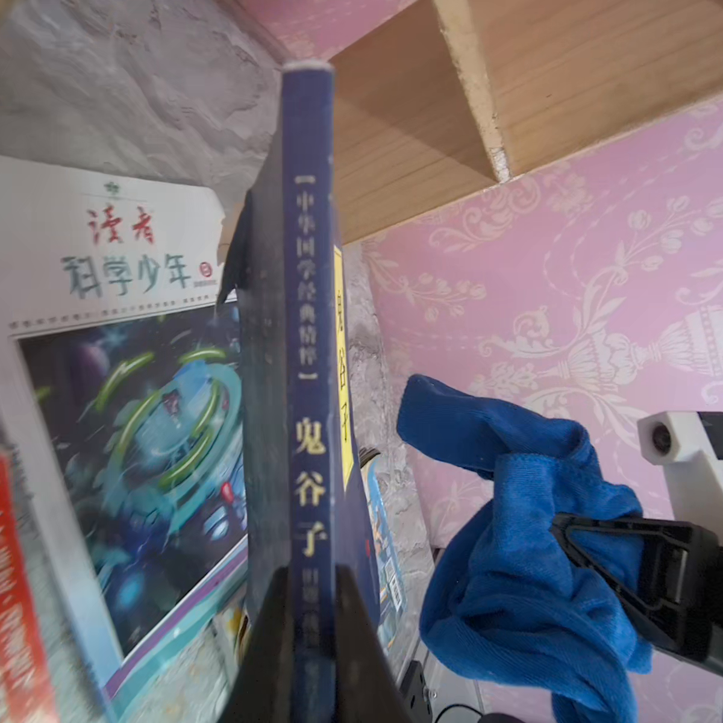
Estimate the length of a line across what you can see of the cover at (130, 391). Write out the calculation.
Actual size ≈ 26.2 cm
Endpoints: (68, 169), (198, 631)
Apparent size = √((198 - 68)² + (631 - 169)²) = 480 px
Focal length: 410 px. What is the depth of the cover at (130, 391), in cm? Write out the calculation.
Depth = focal length · actual size / apparent size = 410 · 26.2 / 480 = 22.4 cm
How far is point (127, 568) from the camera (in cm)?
21.2
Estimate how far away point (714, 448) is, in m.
0.266
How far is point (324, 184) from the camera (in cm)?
7.0
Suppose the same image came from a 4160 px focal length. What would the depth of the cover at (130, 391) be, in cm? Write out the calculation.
Depth = focal length · actual size / apparent size = 4160 · 26.2 / 480 = 227.1 cm
